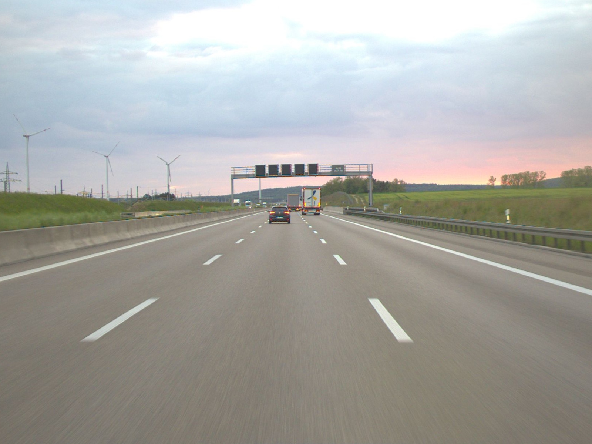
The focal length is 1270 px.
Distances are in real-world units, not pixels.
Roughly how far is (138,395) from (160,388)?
1.28ft

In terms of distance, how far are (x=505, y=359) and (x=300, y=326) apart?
12.5 feet

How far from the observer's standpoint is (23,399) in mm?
9789

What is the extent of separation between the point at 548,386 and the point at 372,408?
6.57 ft

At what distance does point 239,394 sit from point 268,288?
39.1ft

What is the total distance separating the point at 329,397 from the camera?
9.86 meters

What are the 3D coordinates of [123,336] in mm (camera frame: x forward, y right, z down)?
(14384, -1956, 1281)

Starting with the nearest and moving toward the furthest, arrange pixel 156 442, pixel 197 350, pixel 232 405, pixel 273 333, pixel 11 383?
pixel 156 442
pixel 232 405
pixel 11 383
pixel 197 350
pixel 273 333

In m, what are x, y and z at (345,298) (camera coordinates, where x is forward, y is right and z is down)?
(19.89, 0.78, 1.19)

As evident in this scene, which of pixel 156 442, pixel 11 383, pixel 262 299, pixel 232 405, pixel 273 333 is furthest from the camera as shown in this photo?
pixel 262 299

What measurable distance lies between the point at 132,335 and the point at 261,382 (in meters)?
4.00

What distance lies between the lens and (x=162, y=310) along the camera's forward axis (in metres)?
17.6

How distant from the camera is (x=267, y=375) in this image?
1110 centimetres

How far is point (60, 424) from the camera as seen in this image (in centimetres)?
864

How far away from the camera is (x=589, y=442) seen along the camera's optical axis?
805cm

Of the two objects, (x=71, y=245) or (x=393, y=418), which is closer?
(x=393, y=418)

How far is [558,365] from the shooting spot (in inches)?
472

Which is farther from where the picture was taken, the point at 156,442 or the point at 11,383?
the point at 11,383

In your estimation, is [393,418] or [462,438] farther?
[393,418]

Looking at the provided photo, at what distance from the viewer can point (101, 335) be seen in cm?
1443

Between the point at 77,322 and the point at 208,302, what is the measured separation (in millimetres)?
3489

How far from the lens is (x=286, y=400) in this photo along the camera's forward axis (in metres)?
9.62

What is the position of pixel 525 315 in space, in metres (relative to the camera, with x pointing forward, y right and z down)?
(17.19, 3.12, 1.25)
